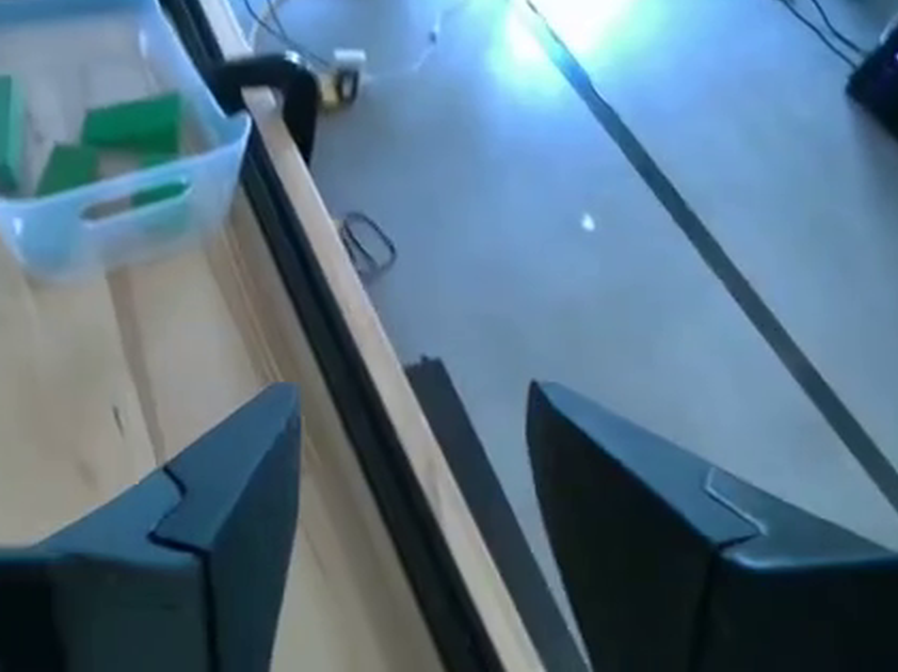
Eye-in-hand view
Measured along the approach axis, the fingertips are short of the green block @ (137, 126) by 35.5 cm.
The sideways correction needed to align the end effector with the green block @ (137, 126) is 15.2 cm left.
